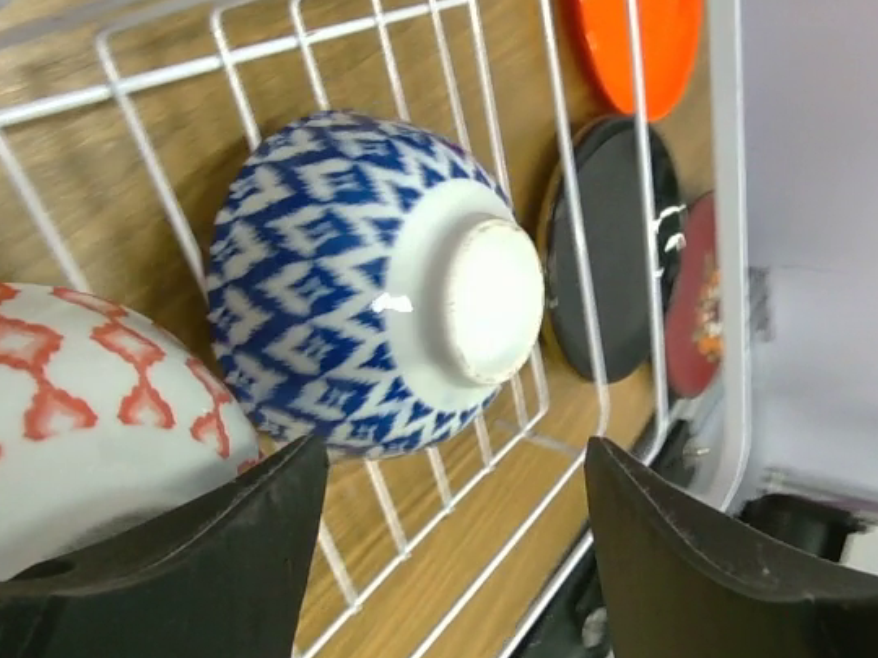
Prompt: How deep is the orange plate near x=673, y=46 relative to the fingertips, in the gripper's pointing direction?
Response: 13 inches.

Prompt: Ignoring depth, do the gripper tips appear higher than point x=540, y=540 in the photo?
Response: Yes.

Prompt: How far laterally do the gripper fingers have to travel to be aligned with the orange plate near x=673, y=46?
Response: 5 inches to the right.

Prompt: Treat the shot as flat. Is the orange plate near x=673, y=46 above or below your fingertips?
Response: Above.

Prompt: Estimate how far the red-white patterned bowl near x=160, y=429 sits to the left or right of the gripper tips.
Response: 2 inches to the left.

